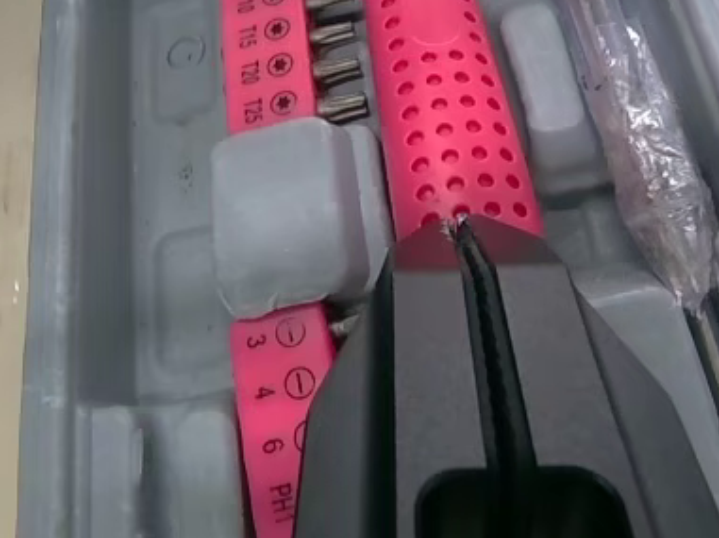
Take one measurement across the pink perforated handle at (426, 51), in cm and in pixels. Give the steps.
True size ≈ 2.0 cm
Opposite edges: (373, 61), (490, 41)
Size in pixels = √((490 - 373)² + (61 - 41)²) = 119 px
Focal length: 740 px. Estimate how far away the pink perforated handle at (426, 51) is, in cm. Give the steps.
Depth = focal length · true size / size in pixels = 740 · 2.0 / 119 = 12.4 cm
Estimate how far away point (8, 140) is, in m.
0.160
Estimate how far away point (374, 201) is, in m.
0.121
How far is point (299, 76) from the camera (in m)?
0.131
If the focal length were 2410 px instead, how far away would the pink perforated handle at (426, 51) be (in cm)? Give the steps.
Depth = focal length · true size / size in pixels = 2410 · 2.0 / 119 = 40.5 cm
